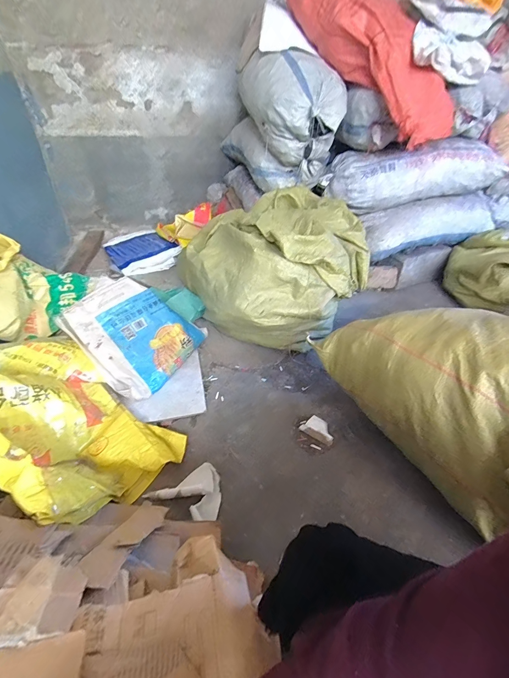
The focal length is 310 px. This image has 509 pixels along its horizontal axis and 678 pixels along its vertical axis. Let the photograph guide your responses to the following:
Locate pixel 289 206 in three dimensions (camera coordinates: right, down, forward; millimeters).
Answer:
(177, -661, 1549)

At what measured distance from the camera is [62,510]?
646mm

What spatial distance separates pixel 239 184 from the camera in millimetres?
1964

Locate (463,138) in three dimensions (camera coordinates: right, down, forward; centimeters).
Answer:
(99.4, -95.7, 147.6)

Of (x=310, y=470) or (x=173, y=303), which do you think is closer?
(x=310, y=470)

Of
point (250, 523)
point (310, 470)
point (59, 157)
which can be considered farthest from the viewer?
point (59, 157)

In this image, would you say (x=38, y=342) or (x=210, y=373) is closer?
(x=38, y=342)

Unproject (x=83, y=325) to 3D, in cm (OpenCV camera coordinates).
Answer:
(-58.7, -4.6, 106.6)

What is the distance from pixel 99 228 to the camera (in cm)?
224.1

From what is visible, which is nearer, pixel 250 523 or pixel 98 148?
pixel 250 523

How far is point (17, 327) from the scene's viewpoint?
3.745 ft

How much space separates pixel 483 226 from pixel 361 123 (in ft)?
2.841

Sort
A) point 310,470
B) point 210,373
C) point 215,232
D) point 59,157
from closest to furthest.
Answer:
point 310,470, point 210,373, point 215,232, point 59,157

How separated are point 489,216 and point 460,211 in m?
0.235

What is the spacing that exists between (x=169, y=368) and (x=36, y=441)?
47.4cm

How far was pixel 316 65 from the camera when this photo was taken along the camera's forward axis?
1335 mm

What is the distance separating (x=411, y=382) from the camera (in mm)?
729

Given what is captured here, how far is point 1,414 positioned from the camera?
73.8 cm

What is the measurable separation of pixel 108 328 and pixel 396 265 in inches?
56.88

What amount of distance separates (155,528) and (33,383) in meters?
0.518

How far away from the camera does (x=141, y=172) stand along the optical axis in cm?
214.2

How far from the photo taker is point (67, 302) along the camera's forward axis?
4.118ft

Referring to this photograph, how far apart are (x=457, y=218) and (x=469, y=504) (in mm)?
1471
